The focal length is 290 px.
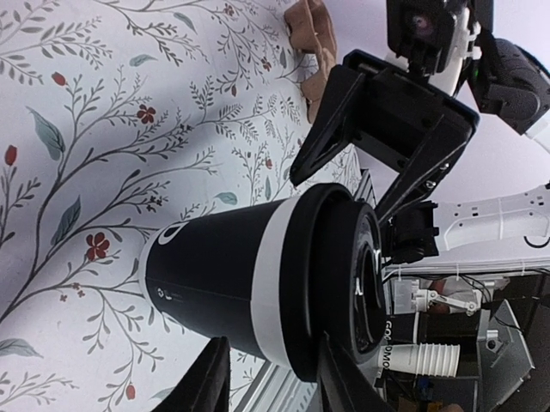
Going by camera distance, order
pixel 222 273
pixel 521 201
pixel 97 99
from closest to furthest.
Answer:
pixel 222 273 → pixel 97 99 → pixel 521 201

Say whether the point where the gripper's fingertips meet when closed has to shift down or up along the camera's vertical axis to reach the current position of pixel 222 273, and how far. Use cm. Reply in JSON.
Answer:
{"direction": "up", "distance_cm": 2.4}

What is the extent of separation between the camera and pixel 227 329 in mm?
109

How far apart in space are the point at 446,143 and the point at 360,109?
7.0 cm

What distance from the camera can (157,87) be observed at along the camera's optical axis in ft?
0.587

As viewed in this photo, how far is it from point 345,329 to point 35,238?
0.141 meters

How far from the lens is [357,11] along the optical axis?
47.5cm

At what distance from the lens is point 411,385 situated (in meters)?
2.365

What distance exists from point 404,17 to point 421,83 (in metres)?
0.062

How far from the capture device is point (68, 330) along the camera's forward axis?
11.5 centimetres

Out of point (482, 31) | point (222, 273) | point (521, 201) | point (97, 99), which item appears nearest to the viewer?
point (222, 273)

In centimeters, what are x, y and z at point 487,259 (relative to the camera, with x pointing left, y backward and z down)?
(-54.4, -59.5, 14.6)

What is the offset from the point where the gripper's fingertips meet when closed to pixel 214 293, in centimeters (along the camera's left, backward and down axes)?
(2.3, -1.6, -1.6)

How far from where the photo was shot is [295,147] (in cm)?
34.3

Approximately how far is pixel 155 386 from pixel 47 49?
0.211 metres

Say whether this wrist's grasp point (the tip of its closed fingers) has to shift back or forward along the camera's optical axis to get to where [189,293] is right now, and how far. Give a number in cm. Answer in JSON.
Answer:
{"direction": "forward", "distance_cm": 2.7}

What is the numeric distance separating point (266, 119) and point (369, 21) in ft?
1.242

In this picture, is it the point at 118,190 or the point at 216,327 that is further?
the point at 118,190

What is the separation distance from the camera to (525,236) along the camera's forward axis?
1.061 feet

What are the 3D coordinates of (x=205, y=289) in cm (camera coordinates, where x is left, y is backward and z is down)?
(2.7, -11.4, 3.6)

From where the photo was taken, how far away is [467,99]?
1.553 ft

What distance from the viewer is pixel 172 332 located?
17.2 cm

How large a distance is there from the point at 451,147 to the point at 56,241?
215 millimetres

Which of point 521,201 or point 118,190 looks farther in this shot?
point 521,201

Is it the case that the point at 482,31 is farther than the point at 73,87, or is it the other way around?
the point at 482,31

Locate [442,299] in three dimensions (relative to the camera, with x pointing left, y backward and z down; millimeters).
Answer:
(-795, -1167, 456)

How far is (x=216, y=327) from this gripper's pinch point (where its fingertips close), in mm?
31
